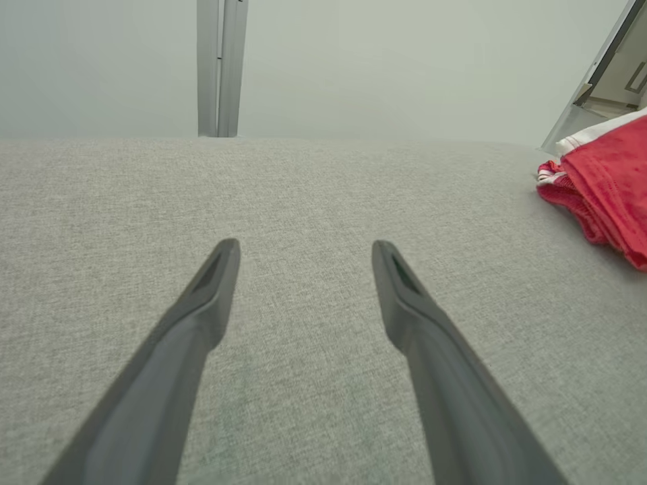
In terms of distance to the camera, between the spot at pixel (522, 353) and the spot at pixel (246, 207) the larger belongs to the spot at pixel (246, 207).
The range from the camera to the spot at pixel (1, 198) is 18 cm.
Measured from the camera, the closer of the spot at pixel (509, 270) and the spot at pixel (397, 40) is the spot at pixel (509, 270).
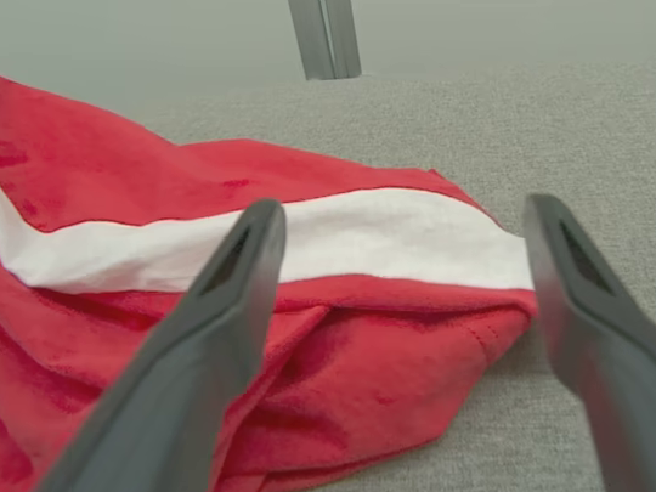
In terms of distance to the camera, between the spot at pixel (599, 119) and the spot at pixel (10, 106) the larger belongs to the spot at pixel (599, 119).
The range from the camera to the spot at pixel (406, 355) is 19 cm.
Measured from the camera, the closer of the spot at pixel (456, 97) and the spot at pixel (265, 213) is the spot at pixel (265, 213).
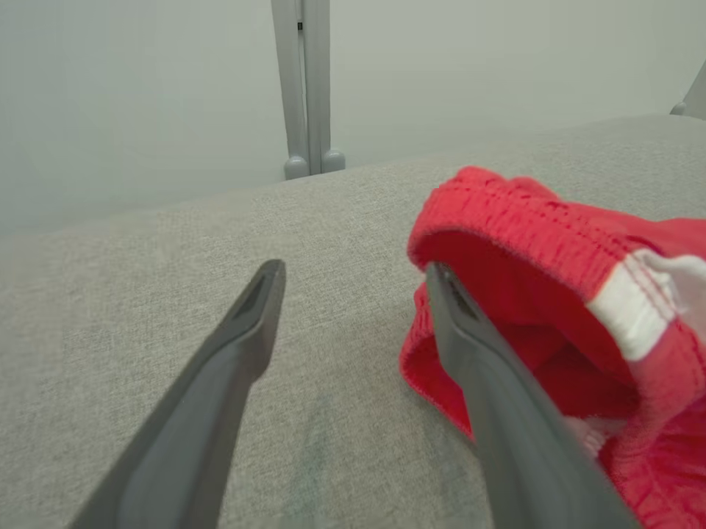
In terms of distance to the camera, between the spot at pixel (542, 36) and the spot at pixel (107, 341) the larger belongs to the spot at pixel (542, 36).
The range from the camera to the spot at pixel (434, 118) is 65 cm.
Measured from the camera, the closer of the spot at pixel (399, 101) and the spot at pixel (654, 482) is the spot at pixel (654, 482).
